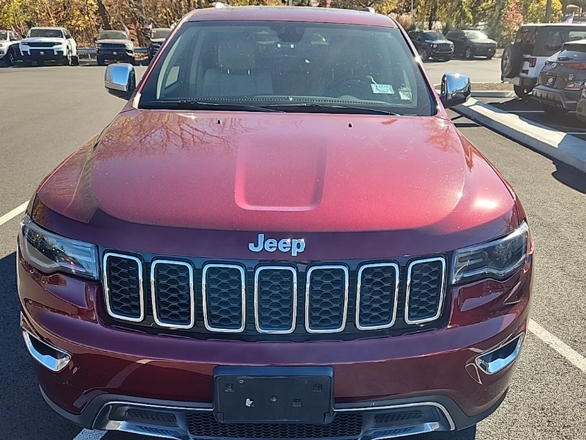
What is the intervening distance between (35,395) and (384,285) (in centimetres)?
192

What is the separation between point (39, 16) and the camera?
38526mm

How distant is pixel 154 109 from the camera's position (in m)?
3.26

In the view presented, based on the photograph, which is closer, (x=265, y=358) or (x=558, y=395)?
(x=265, y=358)

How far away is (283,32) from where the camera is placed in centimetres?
379

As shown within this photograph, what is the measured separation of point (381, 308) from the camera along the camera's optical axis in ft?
6.71

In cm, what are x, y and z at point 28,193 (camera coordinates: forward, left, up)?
(610, 268, 27)

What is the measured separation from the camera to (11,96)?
14.7 m

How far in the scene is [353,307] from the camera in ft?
6.67

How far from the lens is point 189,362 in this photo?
1981 mm

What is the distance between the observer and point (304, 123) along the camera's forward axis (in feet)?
9.75

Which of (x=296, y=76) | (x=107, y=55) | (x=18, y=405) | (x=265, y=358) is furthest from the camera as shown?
(x=107, y=55)

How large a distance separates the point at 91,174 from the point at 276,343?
1049 mm

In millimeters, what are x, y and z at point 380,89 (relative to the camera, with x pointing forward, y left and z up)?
(3523, -522, 774)

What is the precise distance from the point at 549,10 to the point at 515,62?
13859 millimetres

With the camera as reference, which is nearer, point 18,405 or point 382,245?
point 382,245

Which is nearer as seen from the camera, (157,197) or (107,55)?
(157,197)

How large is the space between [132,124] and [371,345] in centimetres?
173

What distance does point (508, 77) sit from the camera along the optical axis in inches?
548

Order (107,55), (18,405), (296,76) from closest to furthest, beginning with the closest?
1. (18,405)
2. (296,76)
3. (107,55)

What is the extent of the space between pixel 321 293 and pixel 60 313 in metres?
0.93

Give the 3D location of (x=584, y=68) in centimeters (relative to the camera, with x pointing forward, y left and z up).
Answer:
(1047, -518, 269)

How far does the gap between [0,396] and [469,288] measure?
229 cm
